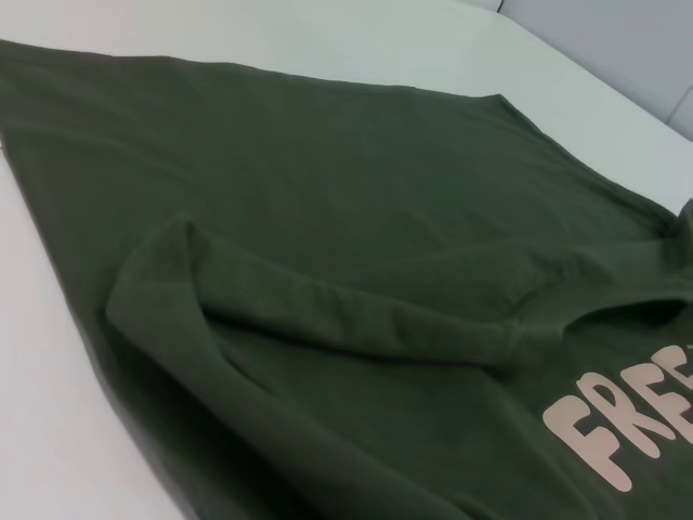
From where the picture was taken, the shirt seen at (325, 217) is about 38.5 centimetres away.
The estimated depth of the surface at (401, 281) from the camera is 35.5 centimetres.
Relative to the camera, the surface at (478, 268) sits at a depth of 39.0 centimetres.
When the surface at (77, 50) and the surface at (637, 106) are compared by distance to the camera, the closer is the surface at (77, 50).
From the camera's viewpoint, the closer of the surface at (353, 315) and the surface at (377, 37) is the surface at (353, 315).
The distance of the shirt seen at (325, 217) from the surface at (637, 106) is about 74.7 centimetres.
The distance from the camera to the surface at (131, 285) comes out to 27.4 centimetres.
